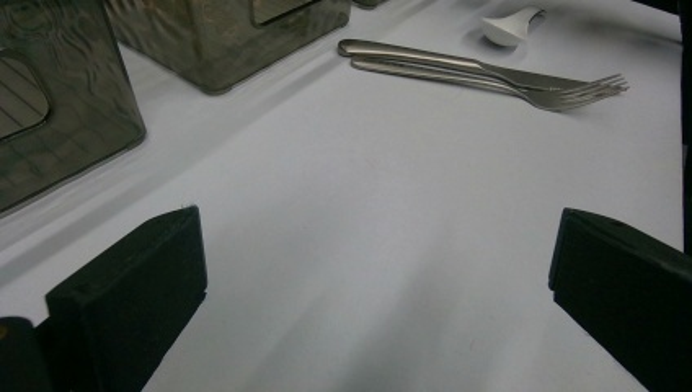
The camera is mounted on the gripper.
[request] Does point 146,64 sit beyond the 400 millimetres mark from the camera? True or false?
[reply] False.
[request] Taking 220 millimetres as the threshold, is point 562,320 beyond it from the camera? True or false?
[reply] False.
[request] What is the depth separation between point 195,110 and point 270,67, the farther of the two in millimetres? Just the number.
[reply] 35
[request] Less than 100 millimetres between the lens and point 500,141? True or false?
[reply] False.
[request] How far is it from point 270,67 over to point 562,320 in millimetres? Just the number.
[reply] 223
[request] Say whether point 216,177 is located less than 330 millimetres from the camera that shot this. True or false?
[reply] True.
